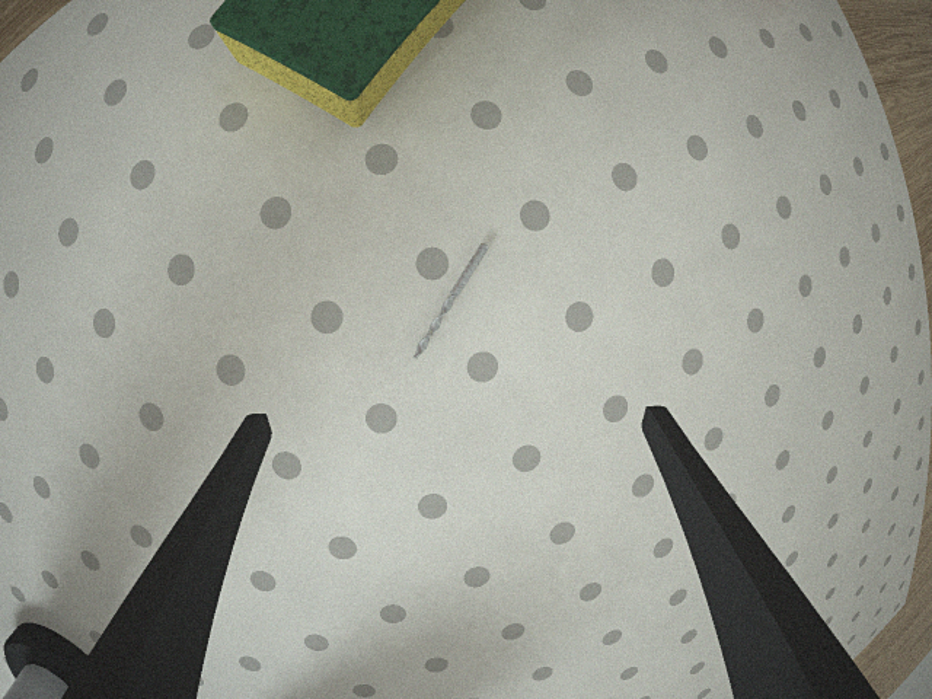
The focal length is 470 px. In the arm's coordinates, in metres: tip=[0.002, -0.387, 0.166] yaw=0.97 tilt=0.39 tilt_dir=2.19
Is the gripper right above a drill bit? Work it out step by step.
Drill bit: pixel (453, 293)
Going straight down, the gripper lands at: (429, 363)
Offset right in the image ≈ 0.010 m
Offset up in the image ≈ 0.028 m
Image right, in the arm's axes = (cos(yaw), sin(yaw)) = (cos(0.97), sin(0.97)) = (0.565, 0.825)
Image up, in the arm's axes = (-sin(yaw), cos(yaw)) = (-0.825, 0.565)
Move = offset right · image right + offset up · image up = 0.010 · (0.565, 0.825) + 0.028 · (-0.825, 0.565) = (-0.017, 0.024) m
New position = tip + move = (0.002, -0.387) + (-0.017, 0.024) = (-0.015, -0.363) m
Distance to move = √((-0.017)² + 0.024²) = 0.029 m
Lined up (within 0.02 m)? 0.029 ≥ 0.02, so no
